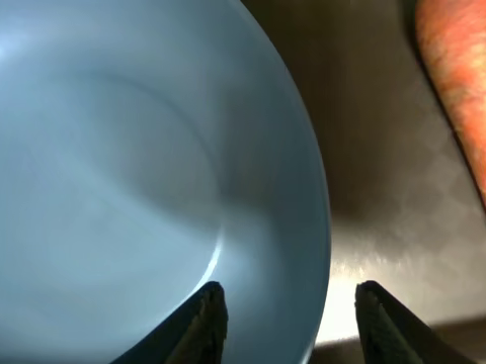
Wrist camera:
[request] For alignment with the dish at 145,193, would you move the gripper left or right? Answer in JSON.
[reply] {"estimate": "left"}
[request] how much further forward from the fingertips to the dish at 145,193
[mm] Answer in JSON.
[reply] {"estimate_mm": 50}
